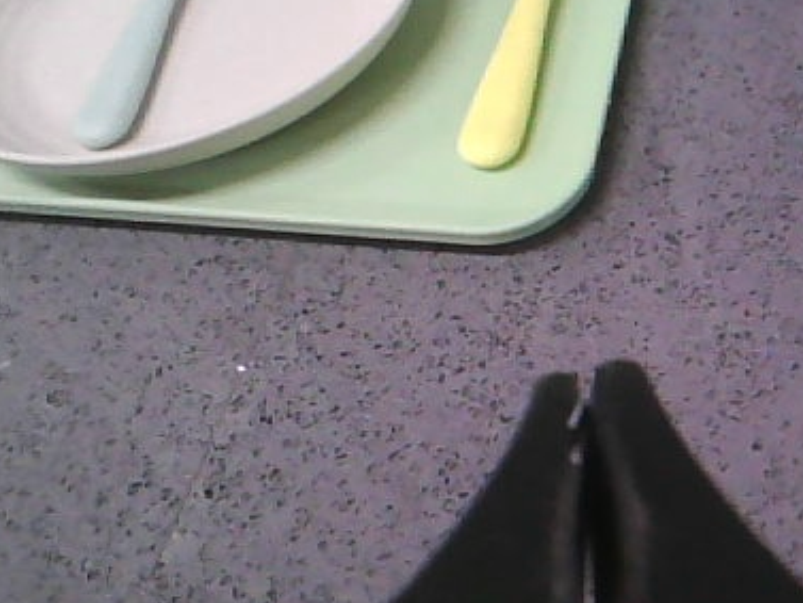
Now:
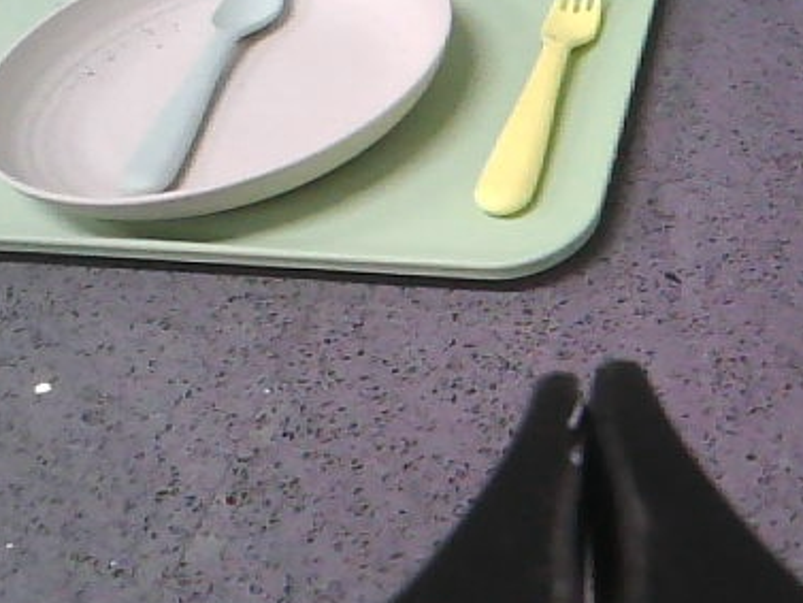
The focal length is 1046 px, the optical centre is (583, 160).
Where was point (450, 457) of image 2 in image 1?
[439, 445]
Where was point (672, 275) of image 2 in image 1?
[671, 237]
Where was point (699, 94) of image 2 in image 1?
[699, 21]
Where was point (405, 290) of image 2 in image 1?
[387, 253]
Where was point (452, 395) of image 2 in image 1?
[439, 374]
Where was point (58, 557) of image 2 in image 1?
[29, 556]
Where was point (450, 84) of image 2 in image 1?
[428, 8]
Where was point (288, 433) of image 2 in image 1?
[266, 417]
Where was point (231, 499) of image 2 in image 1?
[208, 492]
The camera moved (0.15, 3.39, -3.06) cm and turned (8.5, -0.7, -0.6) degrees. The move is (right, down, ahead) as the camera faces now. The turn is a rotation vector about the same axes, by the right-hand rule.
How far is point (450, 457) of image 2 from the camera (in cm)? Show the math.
Same point in image 1: (439, 445)
Lens distortion: small
Corrected for the turn = (439, 445) rotated by (-8.5, 0.7, 0.6) degrees = (441, 618)
Parallax in y = 618 - 457 = 161 px
Pixels from centre = 618 - 160 = 458 px
Depth = (focal length * move down - pixels from centre * move ahead) / parallax = (1046 * 3.39 - 458 * (-3.06)) / 161 = (3545.94 - (-1401.48)) / 161 = 4947.42 / 161 = 30.7 cm
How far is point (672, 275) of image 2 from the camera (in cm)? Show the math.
Same point in image 1: (671, 237)
Lens distortion: small
Corrected for the turn = (671, 237) rotated by (-8.5, 0.7, 0.6) degrees = (684, 397)
Parallax in y = 397 - 275 = 122 px
Pixels from centre = 397 - 160 = 237 px
Depth = (focal length * move down - pixels from centre * move ahead) / parallax = (1046 * 3.39 - 237 * (-3.06)) / 122 = (3545.94 - (-725.22)) / 122 = 4271.16 / 122 = 35.0 cm
